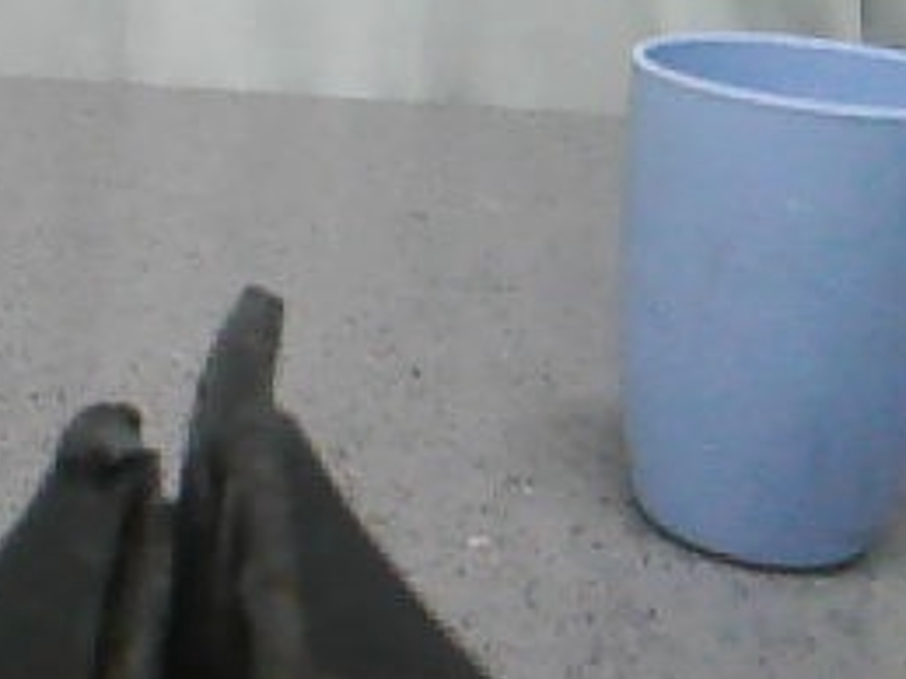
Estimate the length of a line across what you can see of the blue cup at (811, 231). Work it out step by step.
True size ≈ 12.1 cm
Edge pixels: (786, 566), (826, 43)
Size in the image = sqrt((826 - 786)^2 + (566 - 43)^2) = 525 px
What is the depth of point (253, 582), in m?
0.093
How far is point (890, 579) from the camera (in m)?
0.378
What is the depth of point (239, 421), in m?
0.114
